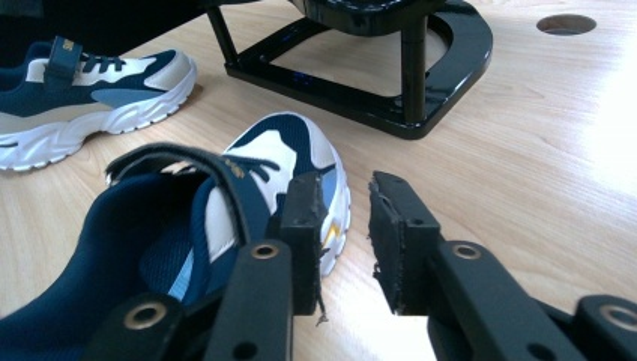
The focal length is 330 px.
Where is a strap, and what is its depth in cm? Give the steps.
Position in the image: (66, 50)
Endpoints: (53, 90), (70, 40)
Apparent size = √((70 − 53)² + (90 − 40)²) = 53 px
Real size ≈ 5.0 cm
Depth = focal length × real size / apparent size = 330 × 5.0 / 53 = 31.1 cm
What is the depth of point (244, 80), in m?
0.382
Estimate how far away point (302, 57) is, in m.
0.393
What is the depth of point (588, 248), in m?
0.172
